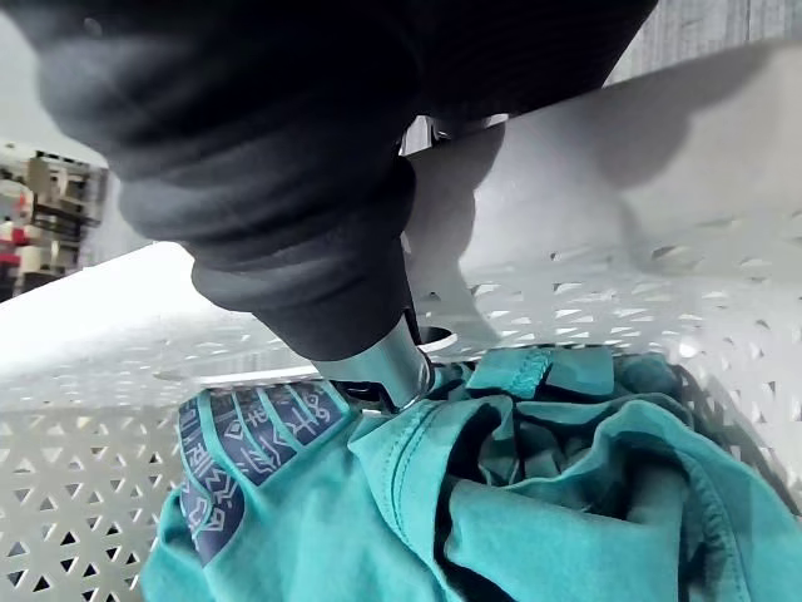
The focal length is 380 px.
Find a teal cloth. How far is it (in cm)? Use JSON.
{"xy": [501, 502], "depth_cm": 9.7}
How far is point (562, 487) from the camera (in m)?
0.104
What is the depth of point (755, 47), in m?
0.049
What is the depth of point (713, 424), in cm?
12.6
